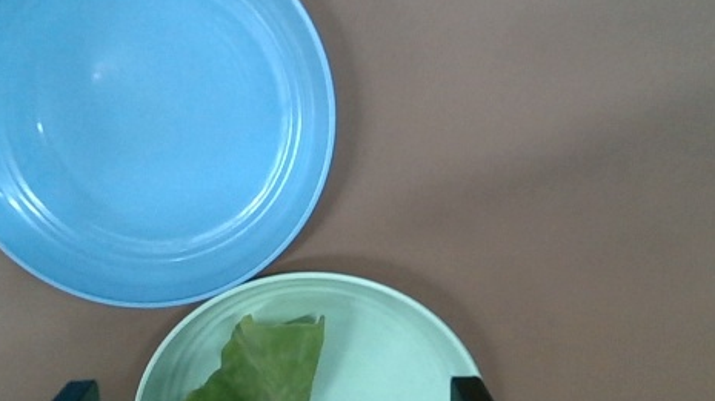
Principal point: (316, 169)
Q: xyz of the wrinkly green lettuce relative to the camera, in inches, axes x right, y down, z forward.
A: (-1.3, 4.8, 12.5)
